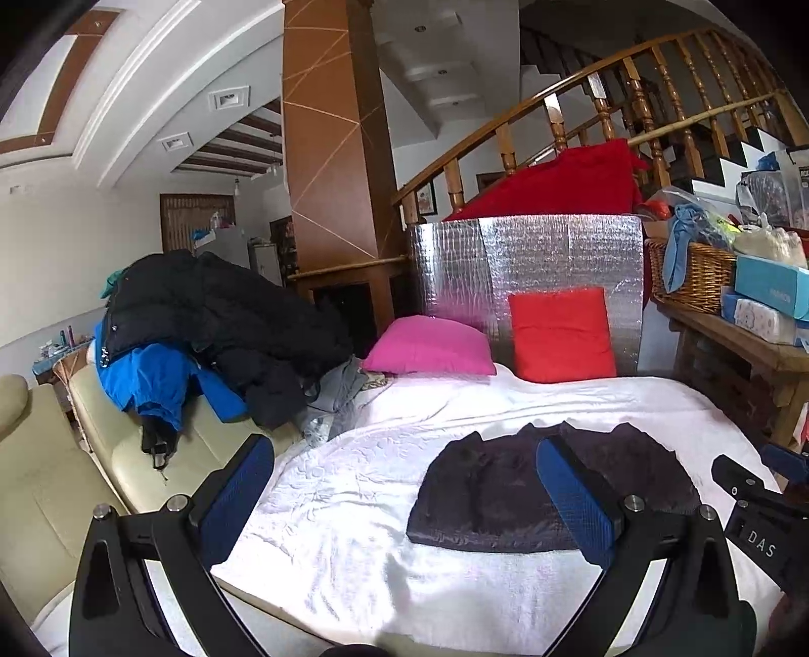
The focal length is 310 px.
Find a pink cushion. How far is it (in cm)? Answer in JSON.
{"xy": [428, 345], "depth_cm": 92.2}
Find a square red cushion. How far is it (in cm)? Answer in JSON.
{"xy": [560, 329], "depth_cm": 105.5}
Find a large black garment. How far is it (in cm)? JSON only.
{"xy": [484, 498], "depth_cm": 46.2}
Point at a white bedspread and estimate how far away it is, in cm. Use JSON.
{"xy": [324, 548], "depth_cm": 45.3}
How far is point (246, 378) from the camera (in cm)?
66.4
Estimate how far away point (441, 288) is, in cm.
130.7
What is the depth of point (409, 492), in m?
0.571
